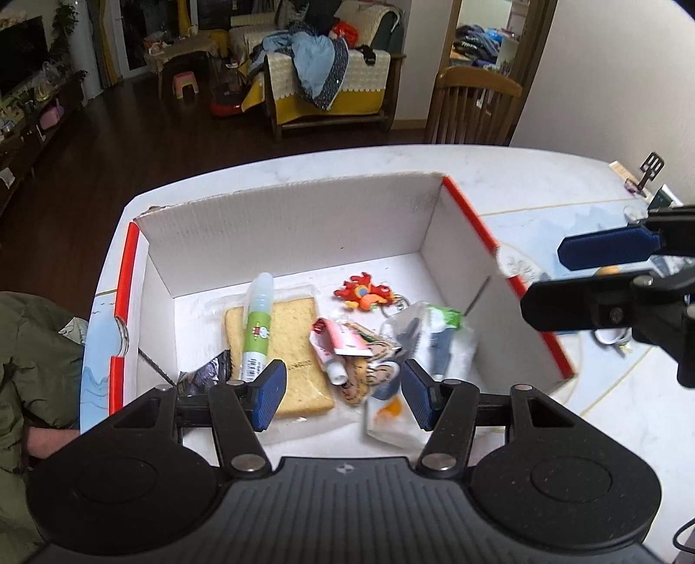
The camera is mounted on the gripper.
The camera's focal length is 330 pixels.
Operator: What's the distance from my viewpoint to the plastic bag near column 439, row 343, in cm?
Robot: about 24.1 centimeters
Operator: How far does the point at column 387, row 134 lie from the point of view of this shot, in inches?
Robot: about 76.4 inches
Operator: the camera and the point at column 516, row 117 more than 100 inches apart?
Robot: no
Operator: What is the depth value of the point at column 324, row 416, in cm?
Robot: about 24.7 centimeters
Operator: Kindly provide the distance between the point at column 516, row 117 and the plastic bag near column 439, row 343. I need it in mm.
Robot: about 1323 millimeters
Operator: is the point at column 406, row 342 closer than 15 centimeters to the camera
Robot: no
